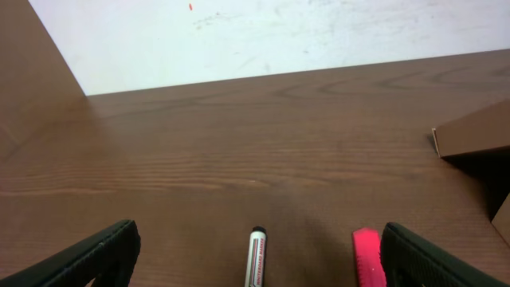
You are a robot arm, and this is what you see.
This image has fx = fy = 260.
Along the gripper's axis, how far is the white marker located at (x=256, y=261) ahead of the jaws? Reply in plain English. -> The remaining forward travel before the fingers are even with the white marker located at (x=256, y=261) is 9.4 cm.
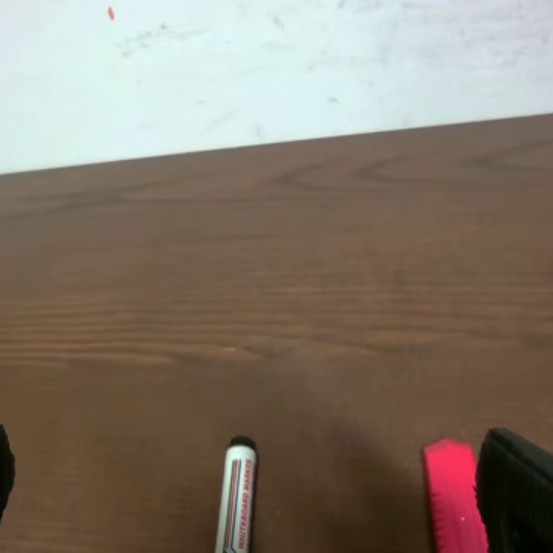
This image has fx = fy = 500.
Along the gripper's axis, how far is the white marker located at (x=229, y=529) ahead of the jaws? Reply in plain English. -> The remaining forward travel before the fingers are even with the white marker located at (x=229, y=529) is 8.3 cm.
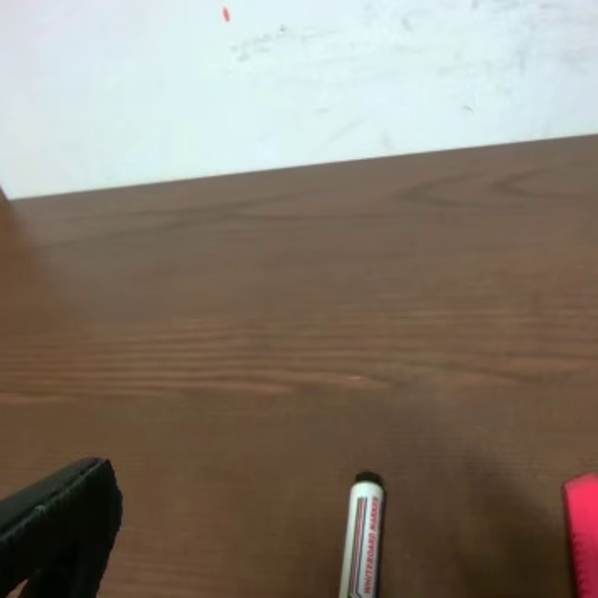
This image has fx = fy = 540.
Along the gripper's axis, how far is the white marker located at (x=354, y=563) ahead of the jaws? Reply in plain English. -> The remaining forward travel before the fingers are even with the white marker located at (x=354, y=563) is 8.6 cm.
